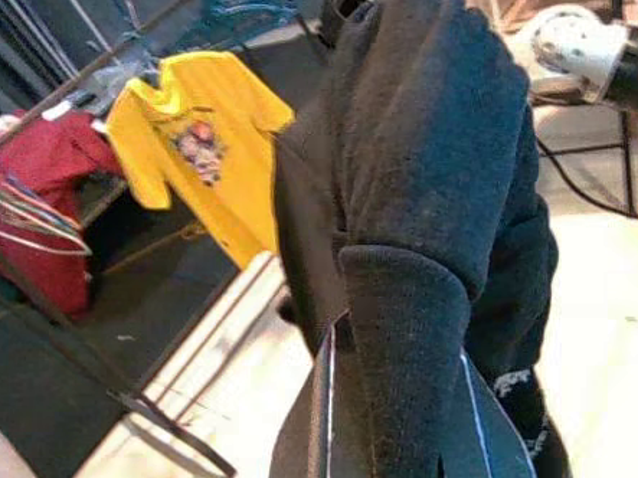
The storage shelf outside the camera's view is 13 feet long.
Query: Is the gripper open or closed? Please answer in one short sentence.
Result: It is not clear from the photo whether the gripper is open or closed, as the dark fabric obscures the view.
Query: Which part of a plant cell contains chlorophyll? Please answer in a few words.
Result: The chloroplasts.
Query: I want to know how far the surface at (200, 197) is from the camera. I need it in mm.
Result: The surface at (200, 197) sits 1441 millimeters from the camera.
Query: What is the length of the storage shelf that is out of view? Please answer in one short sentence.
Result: The storage shelf is 13 feet long.
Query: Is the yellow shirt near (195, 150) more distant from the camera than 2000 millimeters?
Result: no
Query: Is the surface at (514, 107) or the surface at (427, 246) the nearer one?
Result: Checking the surface at (514, 107) against the surface at (427, 246), the one with less depth is the surface at (427, 246).
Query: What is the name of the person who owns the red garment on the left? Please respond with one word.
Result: Unknown
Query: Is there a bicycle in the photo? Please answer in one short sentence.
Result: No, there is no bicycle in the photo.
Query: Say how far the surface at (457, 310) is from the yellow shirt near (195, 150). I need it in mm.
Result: As the crow flies, the surface at (457, 310) to the yellow shirt near (195, 150) is 1318 millimeters.
